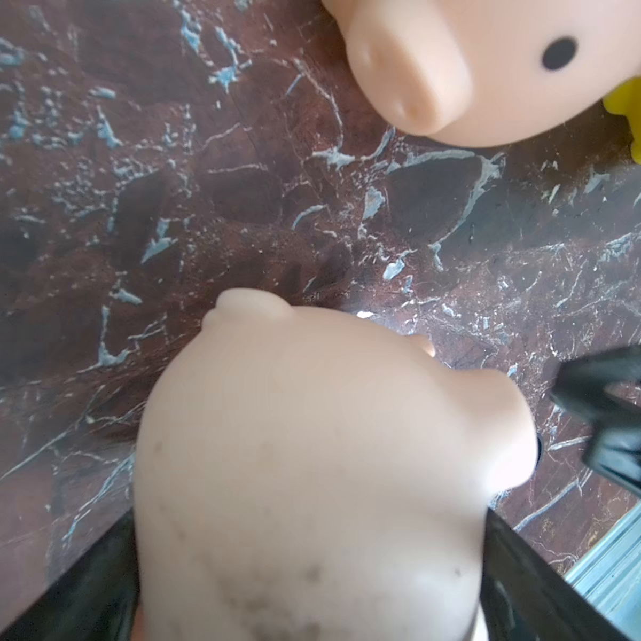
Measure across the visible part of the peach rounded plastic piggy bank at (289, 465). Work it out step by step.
True span ≈ 9.0 cm
Opposite edges: (134, 465), (534, 465)
Apparent span = 534 - 134 = 400 px
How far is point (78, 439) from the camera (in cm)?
13.3
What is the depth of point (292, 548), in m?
0.067
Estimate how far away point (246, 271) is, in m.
0.146
